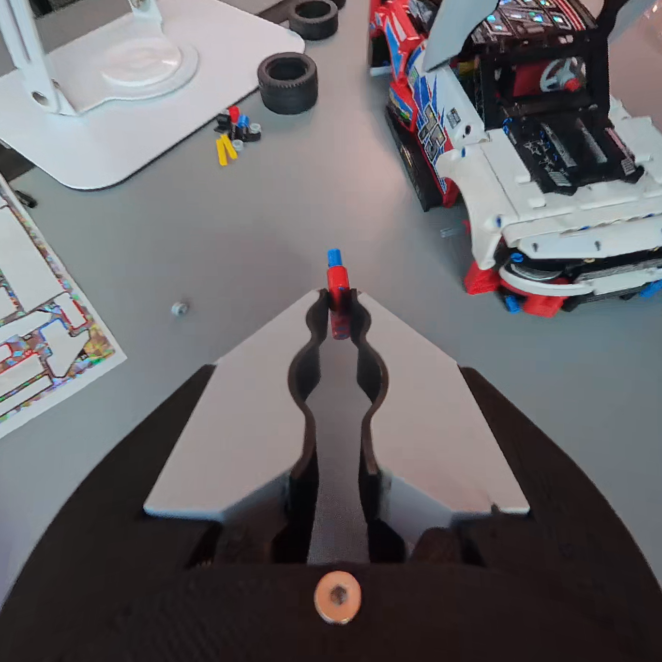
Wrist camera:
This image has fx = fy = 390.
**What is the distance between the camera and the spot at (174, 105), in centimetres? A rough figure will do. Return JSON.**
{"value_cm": 29}

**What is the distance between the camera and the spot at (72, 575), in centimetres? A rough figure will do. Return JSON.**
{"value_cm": 6}

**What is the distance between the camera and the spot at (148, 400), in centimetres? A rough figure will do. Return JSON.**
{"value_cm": 19}

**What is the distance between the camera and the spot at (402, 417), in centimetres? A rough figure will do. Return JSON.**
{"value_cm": 8}

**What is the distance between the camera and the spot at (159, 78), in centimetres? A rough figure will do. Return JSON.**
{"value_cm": 29}

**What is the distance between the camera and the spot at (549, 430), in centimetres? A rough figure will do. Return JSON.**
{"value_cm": 18}

